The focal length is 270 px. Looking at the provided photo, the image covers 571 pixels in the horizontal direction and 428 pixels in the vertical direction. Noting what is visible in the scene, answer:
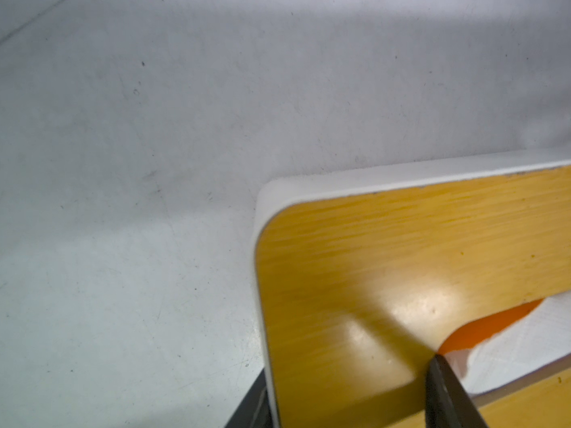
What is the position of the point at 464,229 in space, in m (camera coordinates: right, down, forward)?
(0.050, 0.004, 0.069)

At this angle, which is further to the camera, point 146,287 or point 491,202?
point 146,287

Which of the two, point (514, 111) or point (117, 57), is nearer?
point (117, 57)

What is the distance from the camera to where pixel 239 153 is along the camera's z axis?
150 millimetres

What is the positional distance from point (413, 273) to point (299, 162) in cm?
9.9

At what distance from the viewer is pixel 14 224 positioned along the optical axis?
143mm

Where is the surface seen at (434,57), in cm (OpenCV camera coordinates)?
(9.0, -8.9, 15.3)

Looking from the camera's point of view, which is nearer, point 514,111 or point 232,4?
point 232,4

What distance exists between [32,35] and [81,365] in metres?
0.141

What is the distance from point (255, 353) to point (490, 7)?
0.822 feet

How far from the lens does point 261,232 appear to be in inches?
2.47

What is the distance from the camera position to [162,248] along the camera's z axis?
154mm

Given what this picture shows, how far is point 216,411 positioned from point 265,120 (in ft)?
0.546

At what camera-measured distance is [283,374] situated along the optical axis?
69 millimetres

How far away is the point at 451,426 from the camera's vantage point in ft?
0.189

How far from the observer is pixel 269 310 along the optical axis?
6.6 centimetres

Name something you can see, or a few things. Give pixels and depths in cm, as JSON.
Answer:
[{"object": "yellow wood-grain lid", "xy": [396, 249], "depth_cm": 6.7}]

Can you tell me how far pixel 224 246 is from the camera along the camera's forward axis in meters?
0.158
